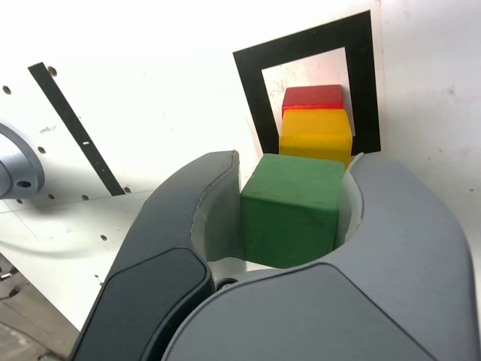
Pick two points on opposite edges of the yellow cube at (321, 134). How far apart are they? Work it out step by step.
Actual size ≈ 4.0 cm
Edges: (282, 129), (352, 139)
Size in pixels = √((352 - 282)² + (139 - 129)²) = 71 px
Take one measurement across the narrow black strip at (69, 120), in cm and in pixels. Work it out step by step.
Actual size ≈ 14.9 cm
Edges: (34, 64), (117, 195)
Size in pixels = √((117 - 34)² + (195 - 64)²) = 155 px
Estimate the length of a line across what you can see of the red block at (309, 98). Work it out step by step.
Actual size ≈ 4.0 cm
Edges: (283, 102), (341, 95)
Size in pixels = √((341 - 283)² + (102 - 95)²) = 58 px
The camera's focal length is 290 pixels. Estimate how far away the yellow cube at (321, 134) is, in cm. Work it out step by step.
Depth = focal length · actual size / size in pixels = 290 · 4.0 / 71 = 16.3 cm
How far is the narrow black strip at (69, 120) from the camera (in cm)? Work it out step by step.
Depth = focal length · actual size / size in pixels = 290 · 14.9 / 155 = 27.9 cm
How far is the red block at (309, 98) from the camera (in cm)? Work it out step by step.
Depth = focal length · actual size / size in pixels = 290 · 4.0 / 58 = 20.0 cm
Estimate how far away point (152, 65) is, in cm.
24.2
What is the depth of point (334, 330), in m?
0.050
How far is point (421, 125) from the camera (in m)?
0.224
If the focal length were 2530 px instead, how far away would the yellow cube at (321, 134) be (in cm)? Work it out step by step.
Depth = focal length · actual size / size in pixels = 2530 · 4.0 / 71 = 142.5 cm
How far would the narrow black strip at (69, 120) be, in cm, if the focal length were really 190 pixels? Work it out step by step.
Depth = focal length · actual size / size in pixels = 190 · 14.9 / 155 = 18.3 cm
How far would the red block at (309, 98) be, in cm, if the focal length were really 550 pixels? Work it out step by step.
Depth = focal length · actual size / size in pixels = 550 · 4.0 / 58 = 37.9 cm
